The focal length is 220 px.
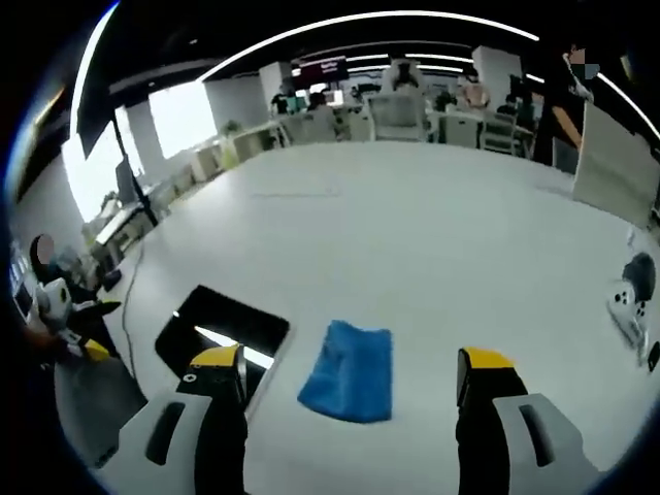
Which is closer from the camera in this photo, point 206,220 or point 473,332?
point 473,332

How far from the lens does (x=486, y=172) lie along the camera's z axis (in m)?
0.581

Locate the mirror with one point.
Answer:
(222,332)

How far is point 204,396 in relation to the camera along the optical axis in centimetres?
5.5

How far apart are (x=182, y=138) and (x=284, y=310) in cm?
511.6

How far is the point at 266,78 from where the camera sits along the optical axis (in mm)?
4460

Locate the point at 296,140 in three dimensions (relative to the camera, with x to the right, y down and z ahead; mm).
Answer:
(-451, -1135, 1978)

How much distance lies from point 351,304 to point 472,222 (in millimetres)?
307

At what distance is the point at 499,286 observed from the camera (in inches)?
10.32

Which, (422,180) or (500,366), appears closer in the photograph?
(500,366)

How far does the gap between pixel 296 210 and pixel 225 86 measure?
19.516 feet

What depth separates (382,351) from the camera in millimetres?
220

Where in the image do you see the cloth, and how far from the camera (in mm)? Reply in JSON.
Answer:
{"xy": [352, 370], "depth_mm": 201}

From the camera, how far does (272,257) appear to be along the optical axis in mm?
383

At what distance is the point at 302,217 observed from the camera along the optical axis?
47.6 centimetres

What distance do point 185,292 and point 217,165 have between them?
4660 millimetres

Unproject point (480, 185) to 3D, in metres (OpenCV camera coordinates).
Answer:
(0.401, -0.193, 0.512)

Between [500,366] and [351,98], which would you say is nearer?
[500,366]

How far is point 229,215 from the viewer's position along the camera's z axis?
55.4 cm
